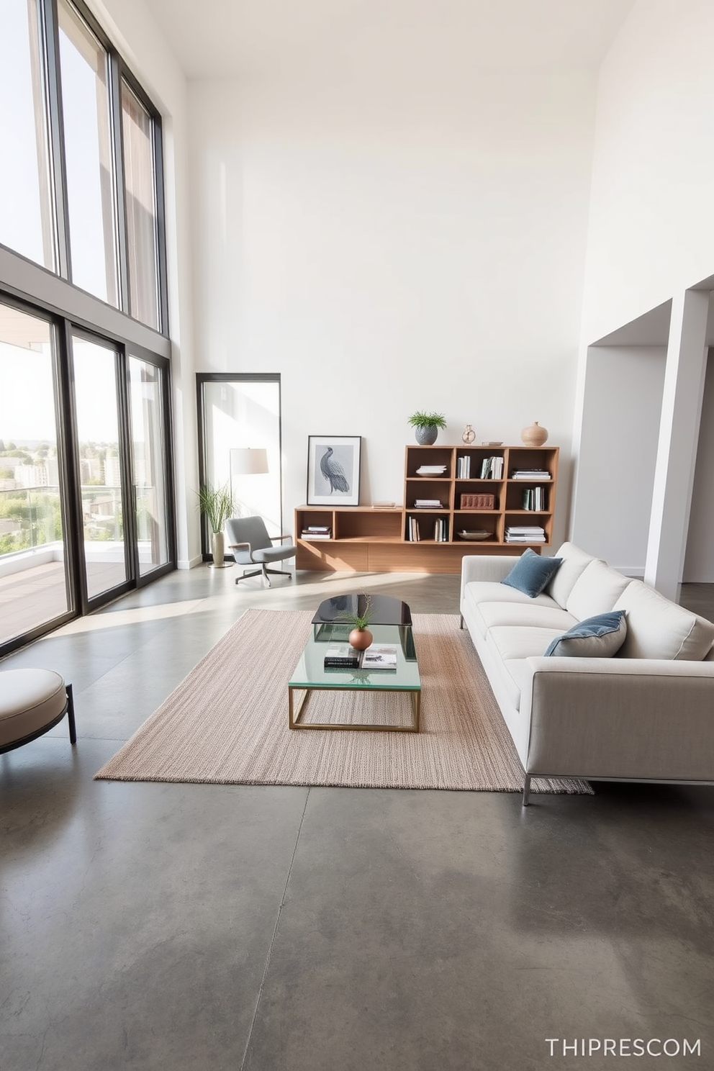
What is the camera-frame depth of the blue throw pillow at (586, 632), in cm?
262.9
